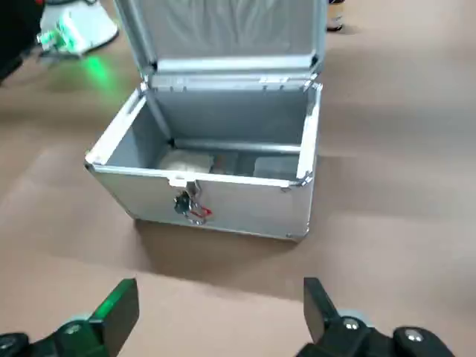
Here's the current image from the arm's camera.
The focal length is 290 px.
1. What's the horizontal direction, as seen in this image, that the lid should be moved to line up with the gripper?
right
2. Is the silver case at (240, 100) within 20 cm of the gripper fingertips along a straight line? Reply YES or NO.
NO.
3. Moving the silver case at (240, 100) toward the lid: up or down, as seen in the picture?
up
